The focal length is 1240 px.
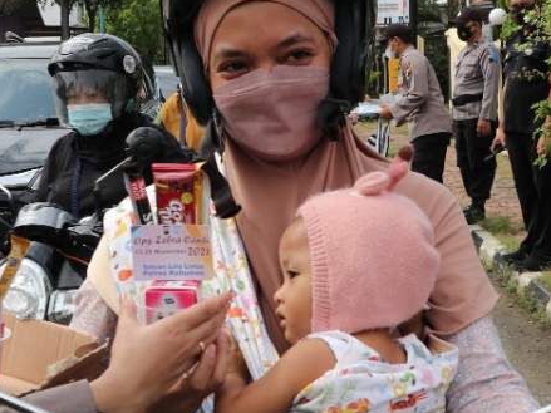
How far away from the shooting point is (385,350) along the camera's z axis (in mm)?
1767

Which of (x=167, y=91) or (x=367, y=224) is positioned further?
(x=167, y=91)

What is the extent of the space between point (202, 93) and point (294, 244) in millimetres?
404

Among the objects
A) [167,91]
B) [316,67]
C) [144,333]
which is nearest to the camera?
[144,333]

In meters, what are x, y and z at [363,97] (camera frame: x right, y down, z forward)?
(0.14, -0.18, 2.06)

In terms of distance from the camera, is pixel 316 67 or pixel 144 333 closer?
pixel 144 333

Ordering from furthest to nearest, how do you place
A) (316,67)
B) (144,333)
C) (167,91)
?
(167,91)
(316,67)
(144,333)

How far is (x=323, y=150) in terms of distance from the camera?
212cm

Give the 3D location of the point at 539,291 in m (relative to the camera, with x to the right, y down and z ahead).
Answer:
(1.81, 0.59, 8.95)

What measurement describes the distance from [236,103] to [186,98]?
129 millimetres

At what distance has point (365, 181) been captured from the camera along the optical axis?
1.79 meters

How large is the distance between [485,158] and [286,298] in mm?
10674

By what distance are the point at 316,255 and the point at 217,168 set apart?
328 millimetres

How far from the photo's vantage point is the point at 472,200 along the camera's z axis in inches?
489

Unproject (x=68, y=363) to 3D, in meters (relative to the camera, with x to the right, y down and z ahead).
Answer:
(-0.30, 0.23, 1.79)

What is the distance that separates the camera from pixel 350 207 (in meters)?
1.75

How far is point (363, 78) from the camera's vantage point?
2.06 meters

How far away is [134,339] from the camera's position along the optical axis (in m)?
1.68

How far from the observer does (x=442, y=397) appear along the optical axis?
181 cm

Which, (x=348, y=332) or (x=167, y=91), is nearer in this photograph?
(x=348, y=332)

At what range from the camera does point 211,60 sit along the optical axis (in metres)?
2.05

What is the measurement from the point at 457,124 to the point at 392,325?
10804 mm

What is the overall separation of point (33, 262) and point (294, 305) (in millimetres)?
2608
